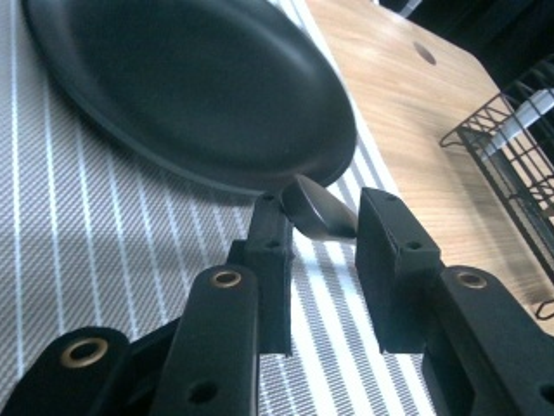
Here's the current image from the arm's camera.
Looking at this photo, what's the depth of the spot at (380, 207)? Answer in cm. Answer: 9.2 centimeters
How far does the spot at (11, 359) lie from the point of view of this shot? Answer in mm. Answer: 132 millimeters
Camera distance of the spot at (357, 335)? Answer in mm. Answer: 216 millimeters
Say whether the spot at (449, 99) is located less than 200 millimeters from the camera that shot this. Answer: no
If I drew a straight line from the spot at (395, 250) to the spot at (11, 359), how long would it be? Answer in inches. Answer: 5.3 inches
